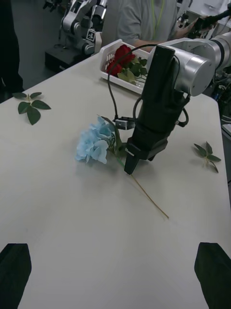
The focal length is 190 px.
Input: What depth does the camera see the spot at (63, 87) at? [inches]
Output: about 28.0 inches
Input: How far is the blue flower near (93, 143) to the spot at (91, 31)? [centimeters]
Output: about 214.3 centimeters
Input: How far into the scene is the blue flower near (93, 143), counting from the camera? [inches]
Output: about 17.3 inches
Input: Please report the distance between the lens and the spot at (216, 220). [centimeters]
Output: about 47.3 centimeters
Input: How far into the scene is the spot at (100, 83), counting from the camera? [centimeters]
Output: about 80.9 centimeters
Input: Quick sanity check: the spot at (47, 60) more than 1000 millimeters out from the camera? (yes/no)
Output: yes
